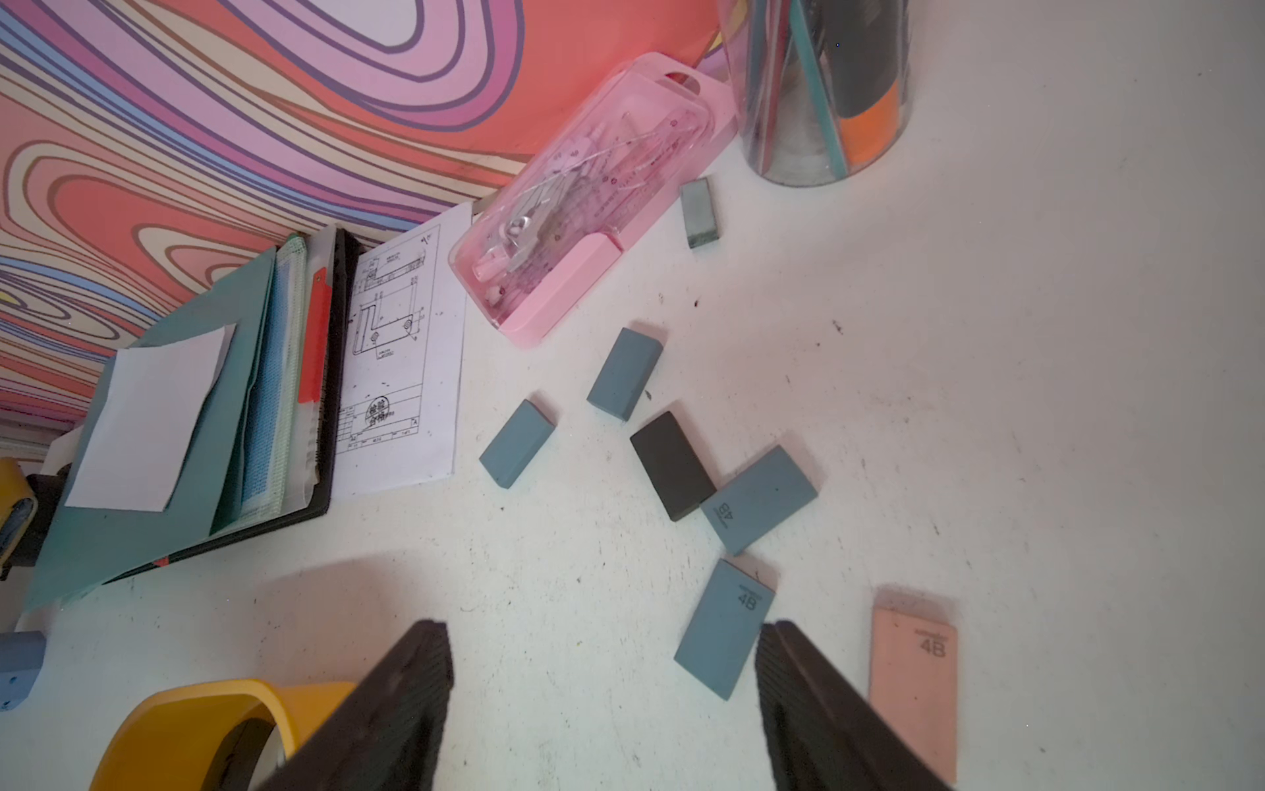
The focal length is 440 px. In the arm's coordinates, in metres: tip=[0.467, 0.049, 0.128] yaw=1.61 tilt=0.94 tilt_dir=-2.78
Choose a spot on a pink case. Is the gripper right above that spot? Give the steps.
Pink case: pixel (647, 133)
Going straight down, the gripper lands at: (717, 624)
Error right in the image ≈ -0.019 m
Error up in the image ≈ 0.271 m
Image right, in the arm's axes = (cos(yaw), sin(yaw)) = (cos(1.61), sin(1.61)) = (-0.039, 0.999)
Image up, in the arm's axes = (-sin(yaw), cos(yaw)) = (-0.999, -0.039)
Move = error right × image right + error up × image up = -0.019 × (-0.039, 0.999) + 0.271 × (-0.999, -0.039) = (-0.270, -0.030) m
New position = tip + move = (0.467, 0.049) + (-0.270, -0.030) = (0.197, 0.019) m
Length of the move = √((-0.270)² + (-0.030)²) = 0.272 m
Lined up (within 0.02 m)? 0.272 ≥ 0.02, so no
